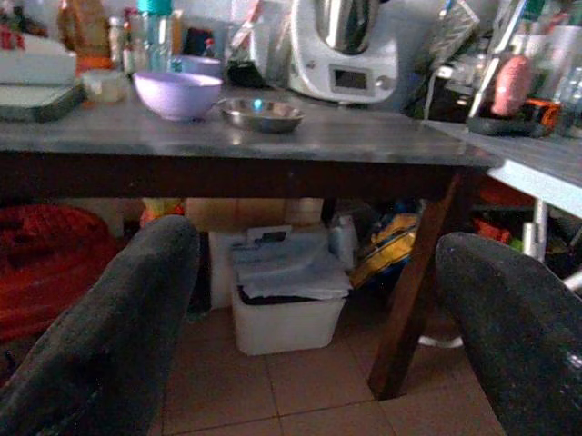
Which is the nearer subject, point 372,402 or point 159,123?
point 159,123

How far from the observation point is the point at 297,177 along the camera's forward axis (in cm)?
56.6

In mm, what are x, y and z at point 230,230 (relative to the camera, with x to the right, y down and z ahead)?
(-186, 42, 1097)

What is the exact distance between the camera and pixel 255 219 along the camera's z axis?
3.614 ft

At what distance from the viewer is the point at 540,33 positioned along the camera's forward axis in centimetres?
101.4

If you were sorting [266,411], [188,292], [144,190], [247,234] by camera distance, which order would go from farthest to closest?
1. [247,234]
2. [266,411]
3. [144,190]
4. [188,292]

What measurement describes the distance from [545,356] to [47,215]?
0.903m

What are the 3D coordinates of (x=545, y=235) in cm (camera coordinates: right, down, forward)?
(57.1, 4.5, 82.6)

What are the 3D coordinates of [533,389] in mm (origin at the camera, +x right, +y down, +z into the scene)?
(42, 30, 64)

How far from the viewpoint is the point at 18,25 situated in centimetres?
79.2

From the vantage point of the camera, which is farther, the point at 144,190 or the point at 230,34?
the point at 230,34

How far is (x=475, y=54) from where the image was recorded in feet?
3.372

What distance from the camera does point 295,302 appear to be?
995mm

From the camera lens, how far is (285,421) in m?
0.908

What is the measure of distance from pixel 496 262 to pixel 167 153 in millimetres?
470

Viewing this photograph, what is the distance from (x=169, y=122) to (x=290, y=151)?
8.10 inches

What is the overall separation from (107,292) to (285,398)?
39.85 inches

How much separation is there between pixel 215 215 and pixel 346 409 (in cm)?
63.2

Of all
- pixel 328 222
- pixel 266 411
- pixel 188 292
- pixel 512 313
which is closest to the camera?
pixel 512 313

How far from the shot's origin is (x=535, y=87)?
101.9 cm

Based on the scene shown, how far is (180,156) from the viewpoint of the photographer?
49.8 centimetres

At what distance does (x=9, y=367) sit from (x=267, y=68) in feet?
3.312

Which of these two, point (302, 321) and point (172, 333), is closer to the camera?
point (172, 333)
